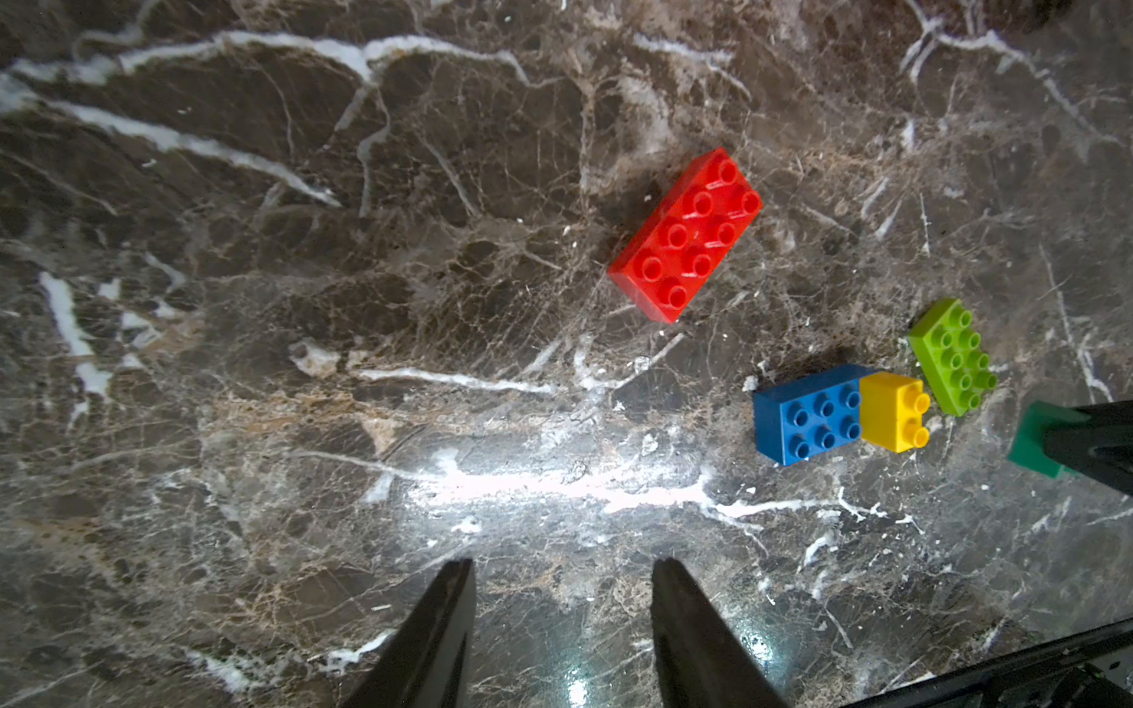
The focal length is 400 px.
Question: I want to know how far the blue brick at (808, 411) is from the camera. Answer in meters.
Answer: 0.194 meters

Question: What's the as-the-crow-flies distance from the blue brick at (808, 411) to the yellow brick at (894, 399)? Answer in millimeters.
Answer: 38 millimeters

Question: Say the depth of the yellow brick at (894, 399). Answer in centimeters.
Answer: 18.7 centimeters

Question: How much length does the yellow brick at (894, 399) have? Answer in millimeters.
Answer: 35 millimeters

